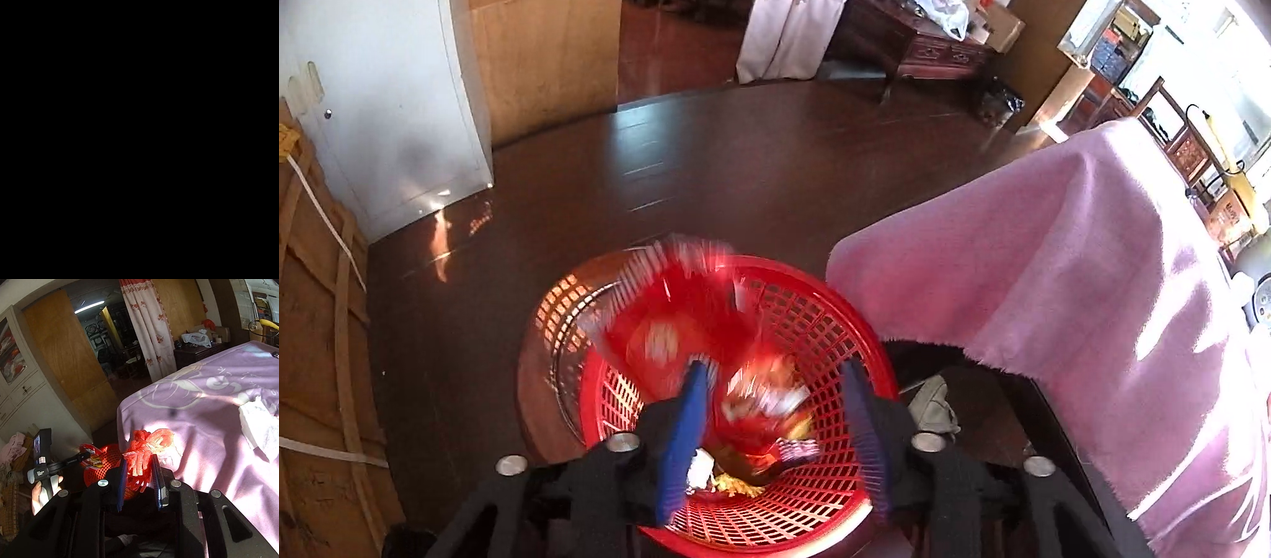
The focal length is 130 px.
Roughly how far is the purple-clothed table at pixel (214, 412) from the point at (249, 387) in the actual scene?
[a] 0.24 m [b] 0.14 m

b

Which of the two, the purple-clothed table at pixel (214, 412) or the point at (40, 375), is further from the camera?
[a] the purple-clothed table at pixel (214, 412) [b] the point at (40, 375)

b

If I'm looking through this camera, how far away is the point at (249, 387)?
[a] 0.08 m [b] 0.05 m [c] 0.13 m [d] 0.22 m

d

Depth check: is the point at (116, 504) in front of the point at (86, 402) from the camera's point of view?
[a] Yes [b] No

a

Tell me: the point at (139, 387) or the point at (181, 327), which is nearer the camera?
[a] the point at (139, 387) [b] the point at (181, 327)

b

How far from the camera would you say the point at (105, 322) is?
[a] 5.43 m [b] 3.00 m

b

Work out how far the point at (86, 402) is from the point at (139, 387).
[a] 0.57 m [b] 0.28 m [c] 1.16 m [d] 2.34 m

c

